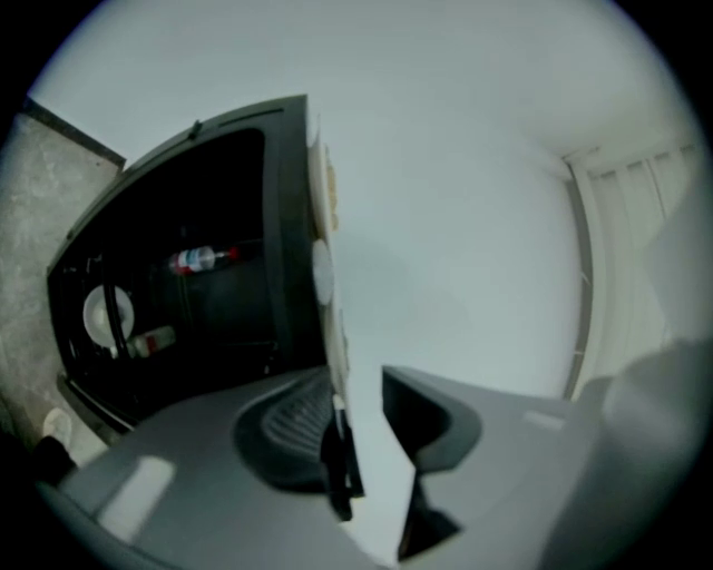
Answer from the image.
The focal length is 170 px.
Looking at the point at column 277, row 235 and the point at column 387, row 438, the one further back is the point at column 387, row 438.
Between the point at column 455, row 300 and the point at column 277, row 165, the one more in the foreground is the point at column 277, row 165.
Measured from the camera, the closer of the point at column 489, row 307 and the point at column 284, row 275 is the point at column 284, row 275.
